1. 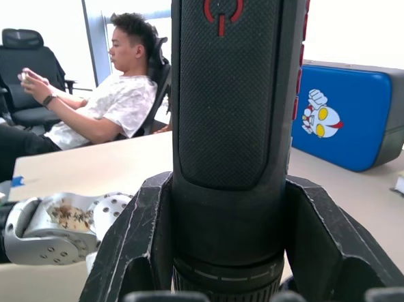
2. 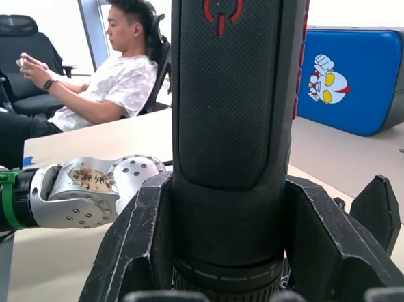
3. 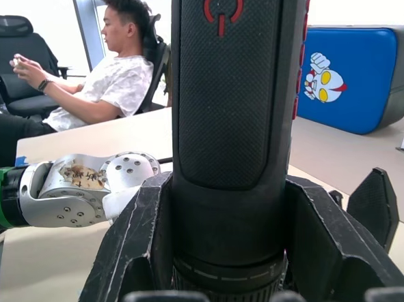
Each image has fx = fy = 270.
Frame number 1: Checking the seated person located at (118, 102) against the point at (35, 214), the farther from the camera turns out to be the seated person located at (118, 102).
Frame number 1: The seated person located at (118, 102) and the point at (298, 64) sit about 1.254 meters from each other.
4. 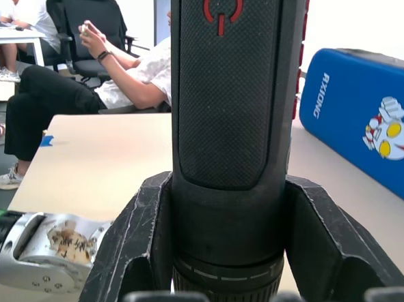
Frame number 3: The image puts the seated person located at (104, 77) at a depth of 1.250 meters.
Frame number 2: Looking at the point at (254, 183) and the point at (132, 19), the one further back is the point at (132, 19).
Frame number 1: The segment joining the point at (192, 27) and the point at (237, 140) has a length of 0.028 meters.
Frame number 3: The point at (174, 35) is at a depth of 0.064 meters.
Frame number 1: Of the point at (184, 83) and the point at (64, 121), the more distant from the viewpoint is the point at (64, 121).
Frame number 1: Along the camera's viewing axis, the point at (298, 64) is 0.064 meters out.
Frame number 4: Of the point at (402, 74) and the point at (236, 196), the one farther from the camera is the point at (402, 74).
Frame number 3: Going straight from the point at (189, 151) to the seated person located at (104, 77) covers 1.310 meters.
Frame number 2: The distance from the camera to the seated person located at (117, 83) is 1.226 meters.
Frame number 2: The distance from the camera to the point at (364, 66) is 0.477 meters.
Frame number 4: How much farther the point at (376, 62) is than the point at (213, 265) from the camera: 0.394 meters.
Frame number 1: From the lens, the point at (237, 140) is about 0.065 meters away.
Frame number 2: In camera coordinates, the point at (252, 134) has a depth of 0.064 meters.
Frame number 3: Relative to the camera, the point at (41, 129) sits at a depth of 1.219 meters.
